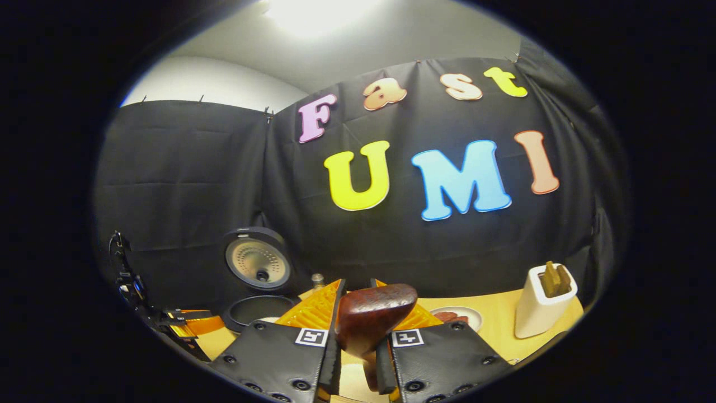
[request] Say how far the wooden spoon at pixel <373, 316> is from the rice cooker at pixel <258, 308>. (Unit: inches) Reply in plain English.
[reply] Straight-line distance, the wooden spoon at pixel <373, 316> to the rice cooker at pixel <258, 308>: 21.8in.
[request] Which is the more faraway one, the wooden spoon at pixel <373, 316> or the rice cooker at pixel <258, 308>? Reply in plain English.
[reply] Comparing how far the wooden spoon at pixel <373, 316> and the rice cooker at pixel <258, 308> are from the camera, the farther is the rice cooker.
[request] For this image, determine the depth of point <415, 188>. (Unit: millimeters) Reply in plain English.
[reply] The distance from the camera to point <415, 188> is 663mm.
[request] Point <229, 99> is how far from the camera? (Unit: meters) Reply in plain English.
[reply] From where the picture was taken, point <229, 99> is about 1.018m away.
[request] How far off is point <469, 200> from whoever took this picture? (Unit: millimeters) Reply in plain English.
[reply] Looking through the camera, point <469, 200> is about 563mm away.
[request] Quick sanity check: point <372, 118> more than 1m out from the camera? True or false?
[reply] false
